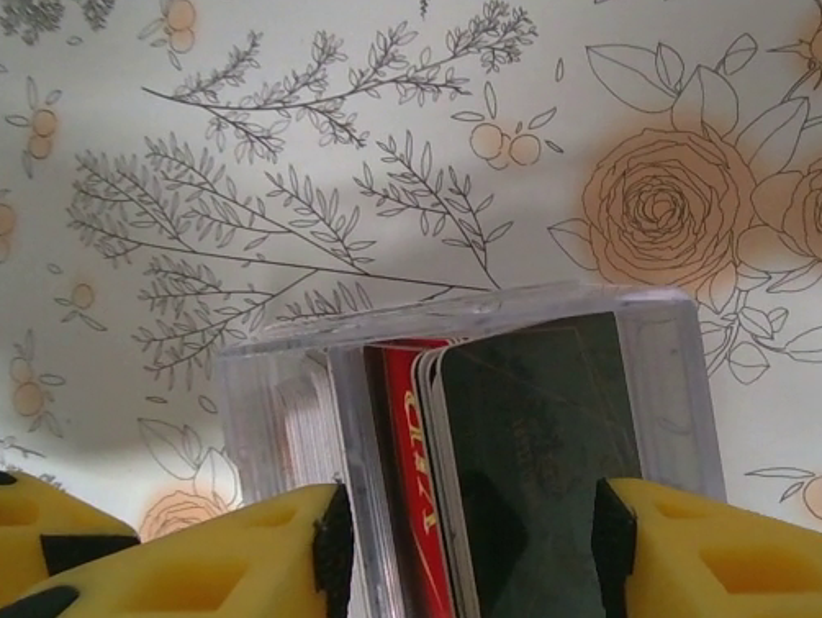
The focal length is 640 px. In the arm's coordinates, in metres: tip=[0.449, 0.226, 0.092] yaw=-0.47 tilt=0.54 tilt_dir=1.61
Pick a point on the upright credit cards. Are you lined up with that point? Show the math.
Upright credit cards: at (511, 431)
Where the gripper would land: (491, 489)
Offset right in the image ~ 0.002 m
Offset up in the image ~ 0.009 m
Image right, in the arm's axes = (cos(yaw), sin(yaw)) = (cos(-0.47), sin(-0.47)) = (0.892, -0.453)
Image up, in the arm's axes = (-sin(yaw), cos(yaw)) = (0.453, 0.892)
Move = offset right * image right + offset up * image up = 0.002 * (0.892, -0.453) + 0.009 * (0.453, 0.892) = (0.006, 0.007) m
New position = tip + move = (0.449, 0.226) + (0.006, 0.007) = (0.455, 0.233) m
Length of the move = sqrt(0.006**2 + 0.007**2) = 0.009 m
Lined up (within 0.02 m)? 0.009 < 0.02, so yes
